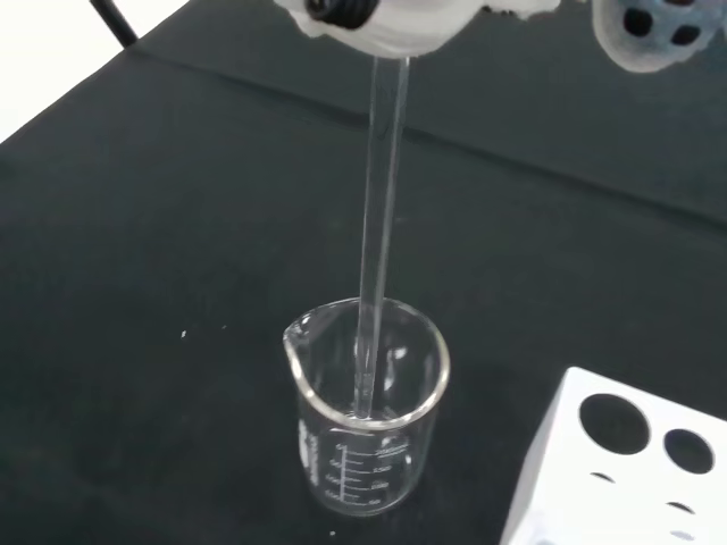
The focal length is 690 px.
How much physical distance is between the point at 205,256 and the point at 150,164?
0.346 ft

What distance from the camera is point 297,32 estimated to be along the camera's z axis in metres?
0.648

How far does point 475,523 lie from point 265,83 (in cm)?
40.2

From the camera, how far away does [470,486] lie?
36.0cm

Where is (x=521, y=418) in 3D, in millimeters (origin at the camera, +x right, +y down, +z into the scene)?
(87, 81, 389)

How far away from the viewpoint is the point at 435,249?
47.2cm

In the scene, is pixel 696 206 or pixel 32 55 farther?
pixel 32 55

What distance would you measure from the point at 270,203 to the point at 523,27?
34.0 centimetres

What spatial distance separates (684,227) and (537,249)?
0.112 m

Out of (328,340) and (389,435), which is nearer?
(389,435)

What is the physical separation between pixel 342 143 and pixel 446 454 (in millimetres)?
270

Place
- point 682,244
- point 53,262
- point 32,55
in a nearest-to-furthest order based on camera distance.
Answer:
point 53,262 < point 682,244 < point 32,55

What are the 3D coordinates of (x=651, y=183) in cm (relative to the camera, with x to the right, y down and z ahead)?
(21.6, -6.9, 53.0)

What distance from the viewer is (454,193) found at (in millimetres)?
512

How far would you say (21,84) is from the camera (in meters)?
0.567

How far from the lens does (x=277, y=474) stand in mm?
360

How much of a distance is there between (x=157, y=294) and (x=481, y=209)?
0.231m

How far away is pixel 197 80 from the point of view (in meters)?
0.591

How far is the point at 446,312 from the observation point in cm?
43.6

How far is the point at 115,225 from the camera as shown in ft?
1.551

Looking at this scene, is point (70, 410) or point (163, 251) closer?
point (70, 410)

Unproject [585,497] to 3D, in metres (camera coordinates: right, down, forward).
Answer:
(0.085, 0.087, 0.272)

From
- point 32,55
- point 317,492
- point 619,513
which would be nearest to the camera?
point 619,513
